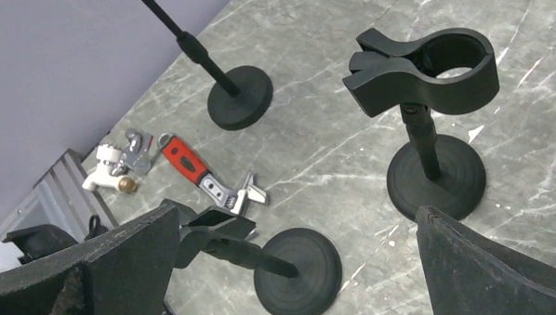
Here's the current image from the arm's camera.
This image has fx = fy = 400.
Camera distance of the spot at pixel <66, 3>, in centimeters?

63.7

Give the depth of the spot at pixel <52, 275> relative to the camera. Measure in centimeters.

8.5

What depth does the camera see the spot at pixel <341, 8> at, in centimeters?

62.7

